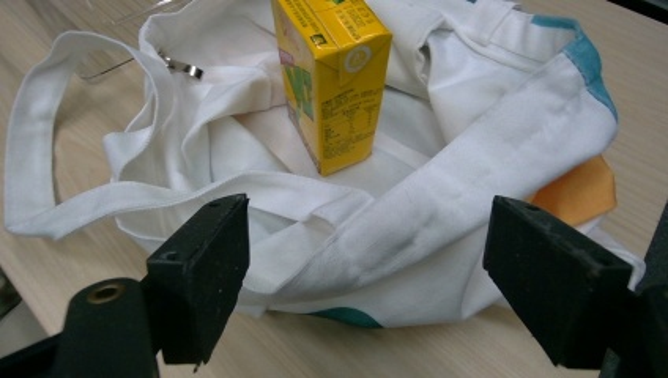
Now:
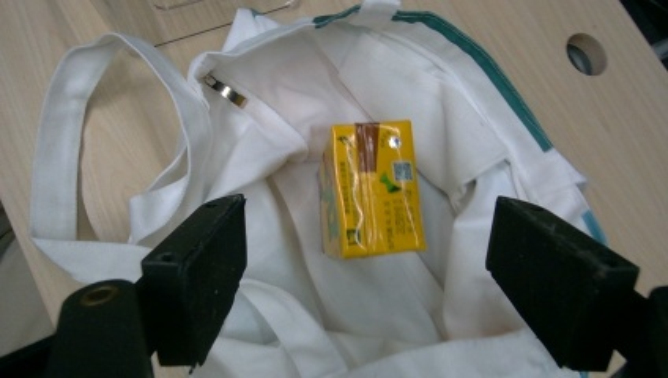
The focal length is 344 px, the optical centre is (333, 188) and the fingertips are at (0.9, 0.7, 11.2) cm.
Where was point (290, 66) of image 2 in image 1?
[234, 43]
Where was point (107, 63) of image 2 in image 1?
[68, 82]
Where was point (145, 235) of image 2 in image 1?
[125, 163]
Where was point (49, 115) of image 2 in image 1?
[16, 135]
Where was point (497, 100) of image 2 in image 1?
out of view
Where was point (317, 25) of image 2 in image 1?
out of view
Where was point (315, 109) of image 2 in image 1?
[266, 56]
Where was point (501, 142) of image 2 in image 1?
[433, 10]
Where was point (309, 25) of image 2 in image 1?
out of view
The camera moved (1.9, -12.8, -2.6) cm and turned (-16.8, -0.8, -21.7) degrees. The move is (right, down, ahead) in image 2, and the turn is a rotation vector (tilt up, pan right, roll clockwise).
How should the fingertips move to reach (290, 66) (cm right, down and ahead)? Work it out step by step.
Same point in image 1: (234, 43)
Lens distortion: small
Corrected for the turn = (234, 43) rotated by (16.8, 0.8, 21.7) degrees = (313, -128)
Shift in y = -128 - 66 = -194 px
Pixels from centre = -128 - 188 = -316 px
Depth = (focal length * move down - pixels from centre * move ahead) / shift = (344 * (-12.8) - (-316) * (-2.6)) / (-194) = (-4403.2 - 821.6) / (-194) = -5224.8 / (-194) = 26.9 cm
Right of the camera = (x - centre x) * depth / focal length = (290 - 333) * 26.9 / 344 = -3.4 cm
Down from the camera = (y - centre y) * depth / focal length = (66 - 188) * 26.9 / 344 = -9.5 cm
From the fingertips = (right, down, depth) - fingertips = (-3.4, -9.5, 26.9) - (0.9, 0.7, 11.2) = (-4.3, -10.2, 15.7) cm
Is that point where the fingertips would close? no
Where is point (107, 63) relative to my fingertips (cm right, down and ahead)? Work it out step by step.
Same point in image 1: (68, 82)
Lens distortion: small
Corrected for the turn = (68, 82) rotated by (16.8, 0.8, 21.7) degrees = (113, -155)
Shift in y = -155 - 63 = -218 px
Pixels from centre = -155 - 188 = -343 px
Depth = (focal length * move down - pixels from centre * move ahead) / shift = (344 * (-12.8) - (-343) * (-2.6)) / (-218) = (-4403.2 - 891.8) / (-218) = -5295 / (-218) = 24.3 cm
Right of the camera ≈ -16.1 cm
Down from the camera ≈ -8.9 cm
From the fingertips = (right, down, depth) - fingertips = (-16.1, -8.9, 24.3) - (0.9, 0.7, 11.2) = (-17.0, -9.6, 13.1) cm
Is that point where the fingertips would close? no
